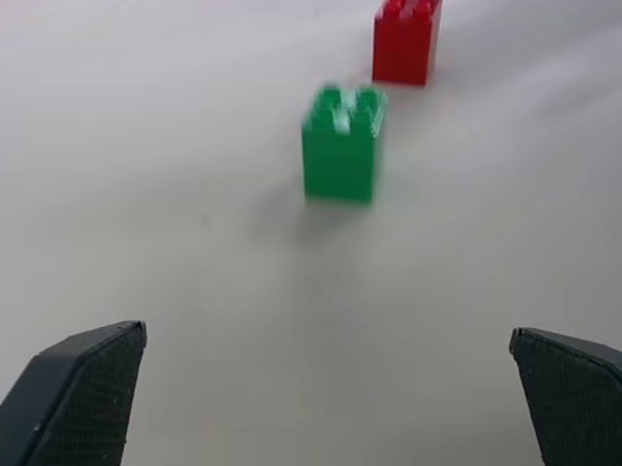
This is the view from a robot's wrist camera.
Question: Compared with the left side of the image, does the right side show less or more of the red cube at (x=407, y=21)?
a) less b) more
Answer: b

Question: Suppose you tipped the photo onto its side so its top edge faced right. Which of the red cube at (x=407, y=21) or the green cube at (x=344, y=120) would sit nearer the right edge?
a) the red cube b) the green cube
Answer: a

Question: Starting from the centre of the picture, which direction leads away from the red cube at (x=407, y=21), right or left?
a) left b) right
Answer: a

